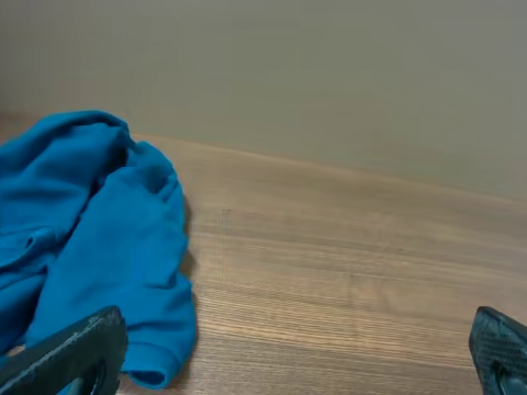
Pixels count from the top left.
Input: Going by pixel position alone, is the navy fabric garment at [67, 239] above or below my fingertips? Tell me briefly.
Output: In the picture, the navy fabric garment at [67, 239] is above the fingertips.
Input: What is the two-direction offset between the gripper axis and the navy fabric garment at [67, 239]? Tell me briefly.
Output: You'd move 19.7 centimeters to the left and 9.1 centimeters down.
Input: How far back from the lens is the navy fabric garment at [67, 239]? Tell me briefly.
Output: The navy fabric garment at [67, 239] sits about 29.8 centimeters away.
